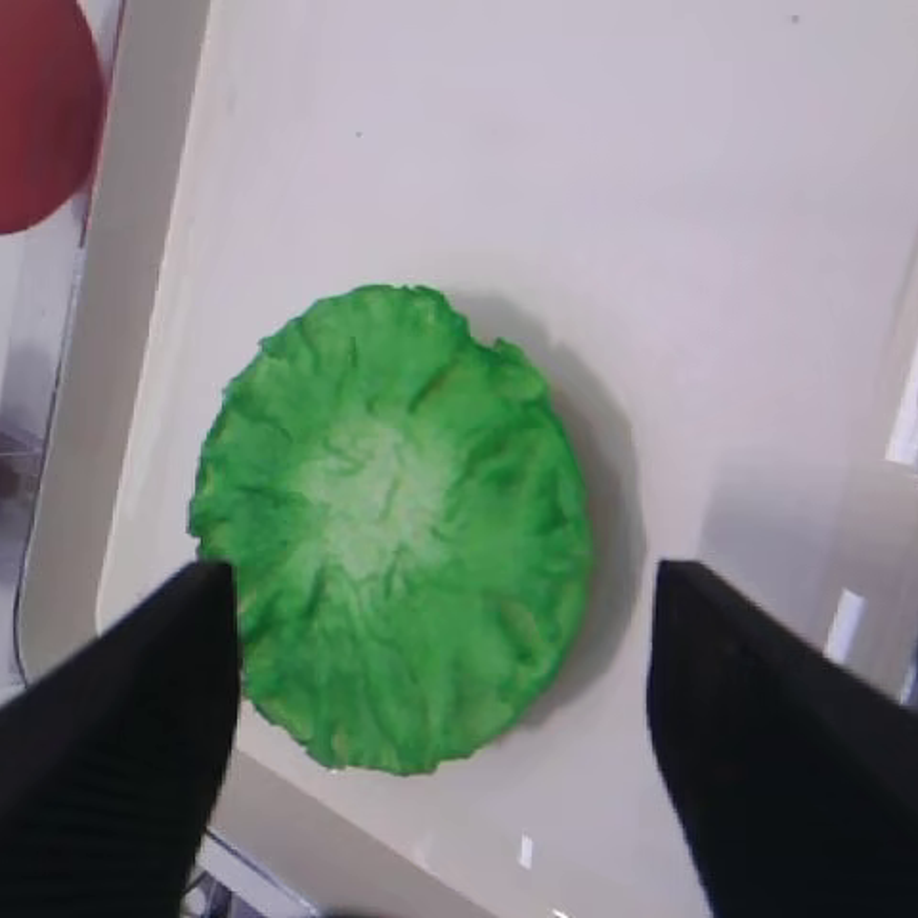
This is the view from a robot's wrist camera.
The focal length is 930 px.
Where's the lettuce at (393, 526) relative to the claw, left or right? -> left
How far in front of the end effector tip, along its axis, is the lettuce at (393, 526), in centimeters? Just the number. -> 9.6
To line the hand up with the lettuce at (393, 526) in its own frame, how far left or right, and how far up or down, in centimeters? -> left 1.2 and down 3.6
